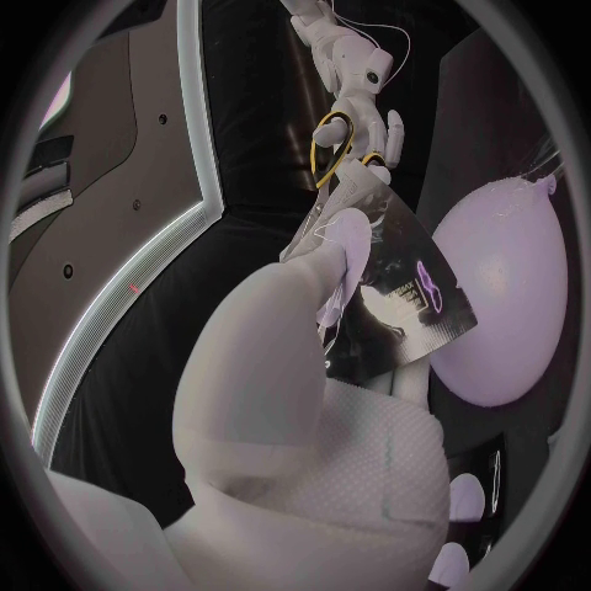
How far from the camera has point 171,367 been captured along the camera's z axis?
66.1 centimetres

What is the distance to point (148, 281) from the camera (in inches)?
40.14

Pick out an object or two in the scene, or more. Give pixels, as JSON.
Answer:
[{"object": "packet", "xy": [404, 294]}, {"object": "balloon", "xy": [507, 297]}, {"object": "scissors", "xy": [334, 148]}]

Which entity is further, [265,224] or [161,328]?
[265,224]

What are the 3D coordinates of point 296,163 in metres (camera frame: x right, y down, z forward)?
(-0.009, -0.779, 1.073)

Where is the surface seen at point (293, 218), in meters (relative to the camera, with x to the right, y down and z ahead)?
(-0.030, -0.500, 1.285)

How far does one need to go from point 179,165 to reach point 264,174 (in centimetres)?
73.6

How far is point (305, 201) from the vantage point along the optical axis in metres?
1.223

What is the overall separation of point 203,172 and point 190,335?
1207mm

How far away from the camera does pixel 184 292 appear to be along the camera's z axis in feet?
3.181

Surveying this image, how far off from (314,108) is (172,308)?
1.364 metres

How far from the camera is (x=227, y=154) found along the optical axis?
1.221 m

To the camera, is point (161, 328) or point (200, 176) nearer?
point (161, 328)

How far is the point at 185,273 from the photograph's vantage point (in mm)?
1084

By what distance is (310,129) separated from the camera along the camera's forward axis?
0.894 m

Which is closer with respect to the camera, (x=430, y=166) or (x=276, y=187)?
(x=430, y=166)

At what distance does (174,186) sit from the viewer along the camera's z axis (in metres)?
1.046

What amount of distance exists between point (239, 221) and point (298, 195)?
0.615m
